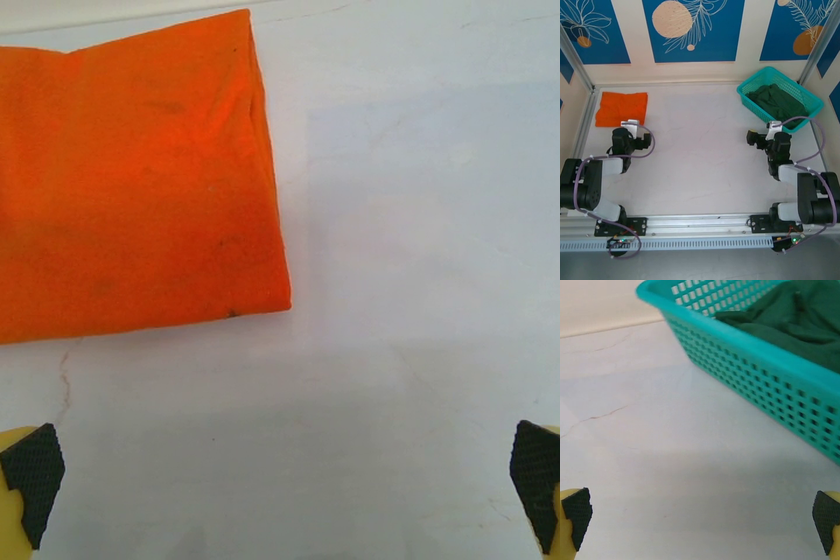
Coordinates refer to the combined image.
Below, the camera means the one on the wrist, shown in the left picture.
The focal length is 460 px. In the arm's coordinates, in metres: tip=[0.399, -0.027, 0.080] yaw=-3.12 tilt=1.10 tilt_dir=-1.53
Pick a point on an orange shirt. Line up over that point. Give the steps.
Orange shirt: pixel (77, 175)
Going straight down, the gripper lands at: (294, 512)
Gap right in the image ~ -0.098 m
Gap up in the image ~ 0.142 m
Image right, in the arm's axes = (cos(yaw), sin(yaw)) = (cos(-3.12), sin(-3.12)) = (-1.000, -0.022)
Image up, in the arm's axes = (-sin(yaw), cos(yaw)) = (0.022, -1.000)
Move = gap right * image right + gap up * image up = -0.098 * (-1.000, -0.022) + 0.142 * (0.022, -1.000) = (0.101, -0.140) m
New position = tip + move = (0.399, -0.027) + (0.101, -0.140) = (0.500, -0.167) m
Distance to move = sqrt(0.101**2 + (-0.140)**2) = 0.173 m
Lined up to begin with (within 0.02 m)? 0.173 >= 0.02, so no
